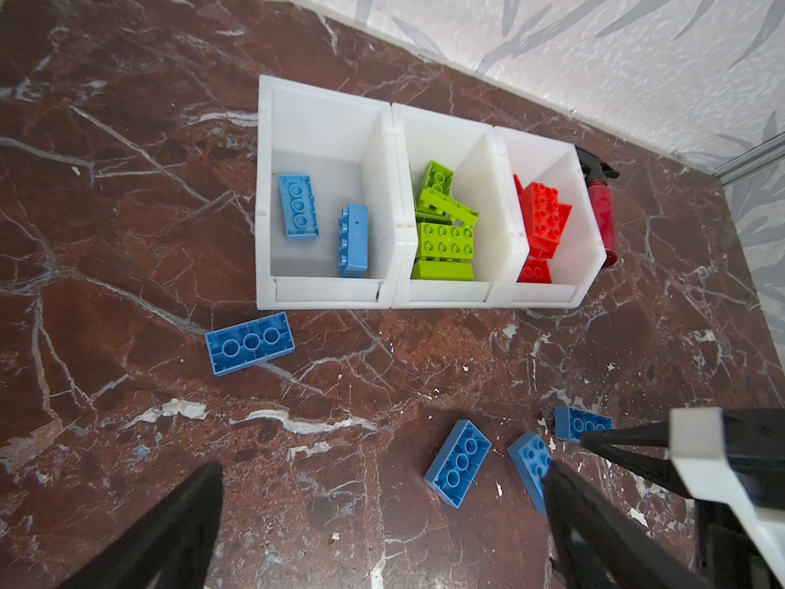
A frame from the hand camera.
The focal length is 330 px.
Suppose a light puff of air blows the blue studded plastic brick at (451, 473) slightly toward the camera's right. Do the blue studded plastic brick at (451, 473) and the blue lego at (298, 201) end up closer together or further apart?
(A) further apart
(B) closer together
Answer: A
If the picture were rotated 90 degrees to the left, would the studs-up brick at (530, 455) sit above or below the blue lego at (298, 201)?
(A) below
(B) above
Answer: B
